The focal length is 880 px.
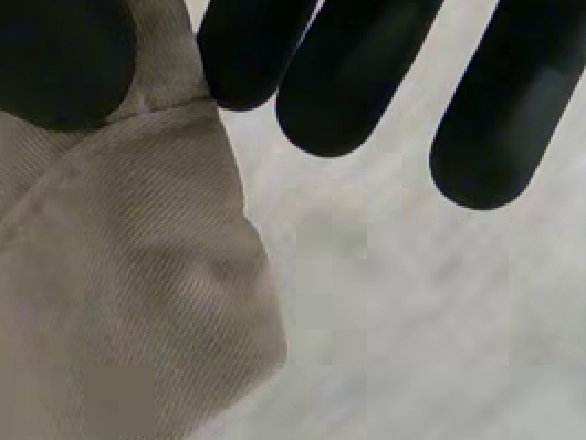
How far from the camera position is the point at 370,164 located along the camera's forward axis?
59.3 centimetres

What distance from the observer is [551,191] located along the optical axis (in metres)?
0.609

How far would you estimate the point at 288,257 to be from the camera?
568 millimetres

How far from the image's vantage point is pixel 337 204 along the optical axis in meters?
0.582

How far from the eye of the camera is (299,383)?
1.807 feet

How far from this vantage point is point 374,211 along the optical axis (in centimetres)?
58.5

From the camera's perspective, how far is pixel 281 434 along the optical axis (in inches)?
21.33

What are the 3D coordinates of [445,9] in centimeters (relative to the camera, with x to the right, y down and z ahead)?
(10.8, -15.1, 63.0)

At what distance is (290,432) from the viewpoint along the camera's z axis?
1.782 ft

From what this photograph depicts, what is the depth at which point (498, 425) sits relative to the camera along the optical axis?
566 millimetres
